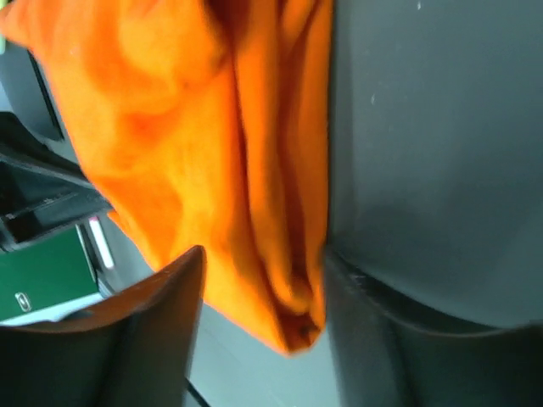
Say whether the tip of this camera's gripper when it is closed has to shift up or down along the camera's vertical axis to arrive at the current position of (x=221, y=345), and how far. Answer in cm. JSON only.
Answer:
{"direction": "down", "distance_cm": 10.9}

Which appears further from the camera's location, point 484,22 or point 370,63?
point 370,63

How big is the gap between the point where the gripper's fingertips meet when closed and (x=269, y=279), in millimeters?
14

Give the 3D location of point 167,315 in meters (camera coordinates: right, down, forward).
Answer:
(-0.028, 0.030, 0.090)

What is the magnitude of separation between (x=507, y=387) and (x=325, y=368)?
0.547 feet

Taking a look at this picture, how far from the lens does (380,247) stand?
5.00 inches

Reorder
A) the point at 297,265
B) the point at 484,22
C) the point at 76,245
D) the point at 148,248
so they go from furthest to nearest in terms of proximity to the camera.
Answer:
the point at 76,245
the point at 148,248
the point at 297,265
the point at 484,22

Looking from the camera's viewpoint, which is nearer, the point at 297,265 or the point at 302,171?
the point at 302,171

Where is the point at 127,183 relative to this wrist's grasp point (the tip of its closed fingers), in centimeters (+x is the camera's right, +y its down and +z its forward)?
(-7.2, -3.2, 2.5)

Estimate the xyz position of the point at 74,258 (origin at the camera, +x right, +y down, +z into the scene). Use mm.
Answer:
(-373, 98, 623)

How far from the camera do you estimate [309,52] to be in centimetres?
10.8

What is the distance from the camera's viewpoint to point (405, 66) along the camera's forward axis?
95mm

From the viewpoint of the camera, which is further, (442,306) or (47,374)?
(442,306)

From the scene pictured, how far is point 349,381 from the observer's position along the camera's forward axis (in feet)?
0.329

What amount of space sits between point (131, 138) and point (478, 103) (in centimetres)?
13.2

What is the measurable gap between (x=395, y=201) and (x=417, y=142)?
23mm

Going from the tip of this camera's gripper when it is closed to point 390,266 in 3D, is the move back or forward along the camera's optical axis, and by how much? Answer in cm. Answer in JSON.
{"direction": "back", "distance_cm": 2.2}

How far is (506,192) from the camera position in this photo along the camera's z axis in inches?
3.49

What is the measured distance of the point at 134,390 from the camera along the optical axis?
0.069 meters

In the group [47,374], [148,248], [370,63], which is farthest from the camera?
[148,248]

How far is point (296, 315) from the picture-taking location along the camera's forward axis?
0.526 ft

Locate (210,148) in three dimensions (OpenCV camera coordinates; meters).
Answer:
(-0.024, -0.023, 0.134)

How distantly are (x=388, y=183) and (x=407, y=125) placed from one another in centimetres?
2.1

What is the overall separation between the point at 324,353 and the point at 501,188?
0.438ft

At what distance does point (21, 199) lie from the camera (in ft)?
0.790

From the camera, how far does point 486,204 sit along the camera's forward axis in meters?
0.094

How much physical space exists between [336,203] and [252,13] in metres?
0.074
